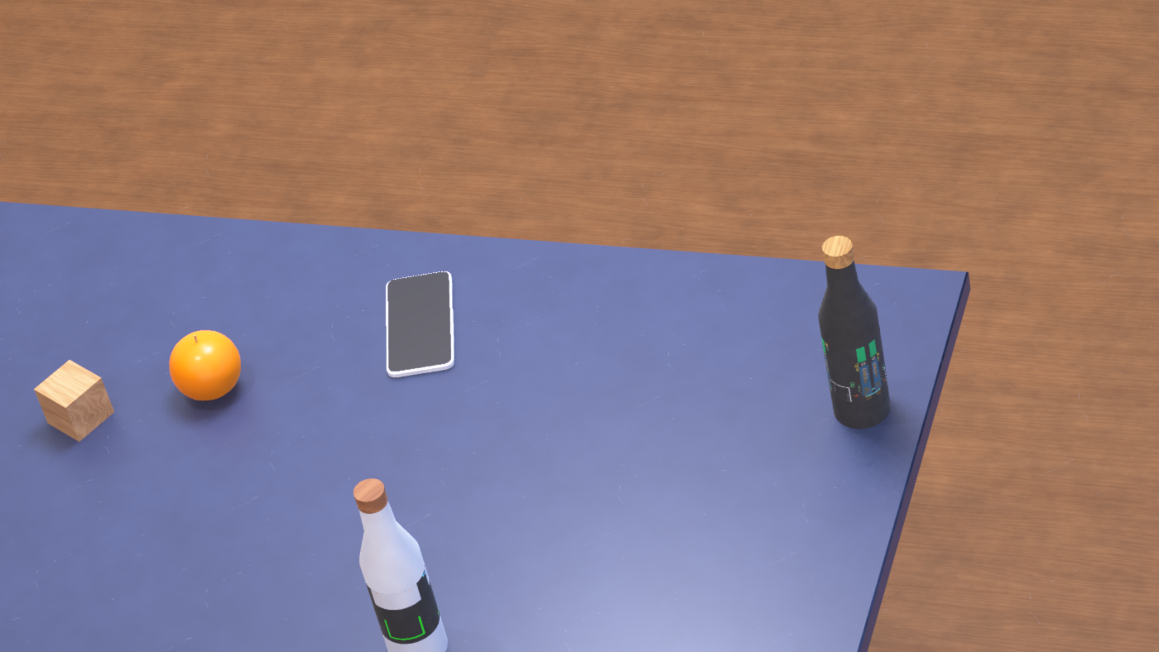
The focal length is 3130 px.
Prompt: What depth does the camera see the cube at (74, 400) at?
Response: 11.2 ft

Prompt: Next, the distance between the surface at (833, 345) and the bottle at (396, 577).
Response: 1.7 ft

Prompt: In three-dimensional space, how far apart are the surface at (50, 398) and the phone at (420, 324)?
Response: 1.3 ft

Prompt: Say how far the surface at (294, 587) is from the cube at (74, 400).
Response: 1.2 ft

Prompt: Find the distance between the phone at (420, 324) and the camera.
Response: 11.4 ft

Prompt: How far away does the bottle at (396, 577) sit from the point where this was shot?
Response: 9.9 ft

